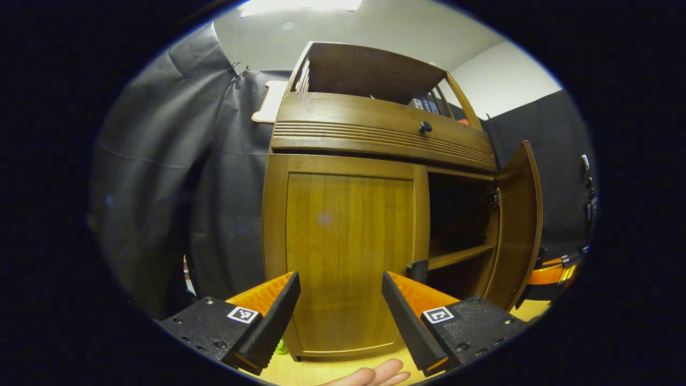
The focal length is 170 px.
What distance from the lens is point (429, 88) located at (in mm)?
607

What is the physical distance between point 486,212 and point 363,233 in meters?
0.449

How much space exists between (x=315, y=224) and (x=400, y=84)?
31.75 inches

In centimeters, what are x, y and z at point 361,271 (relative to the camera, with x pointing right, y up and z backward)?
(3.0, -13.5, -24.5)

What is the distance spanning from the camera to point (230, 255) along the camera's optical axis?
21.95 inches

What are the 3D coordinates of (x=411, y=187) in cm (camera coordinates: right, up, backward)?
(11.8, 1.5, -27.8)

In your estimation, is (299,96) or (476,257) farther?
(476,257)

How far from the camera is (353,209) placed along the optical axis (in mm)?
255

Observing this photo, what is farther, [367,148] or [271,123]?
[271,123]

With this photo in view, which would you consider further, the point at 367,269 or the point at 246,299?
the point at 367,269

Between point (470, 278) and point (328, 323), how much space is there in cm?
50.6

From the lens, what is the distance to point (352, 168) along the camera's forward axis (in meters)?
0.261

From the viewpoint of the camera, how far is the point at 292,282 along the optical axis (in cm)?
13.0

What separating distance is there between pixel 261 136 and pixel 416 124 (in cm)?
66.4

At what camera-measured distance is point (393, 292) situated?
11.3cm

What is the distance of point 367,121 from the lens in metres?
0.282

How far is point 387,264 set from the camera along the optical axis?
0.254 metres

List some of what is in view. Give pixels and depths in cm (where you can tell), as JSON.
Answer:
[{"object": "wooden shoe cabinet", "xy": [375, 115], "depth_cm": 28.9}, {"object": "dark handle", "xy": [417, 271], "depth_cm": 22.7}, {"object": "round knob", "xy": [425, 127], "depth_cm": 28.1}, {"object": "shelf", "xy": [461, 256]}]
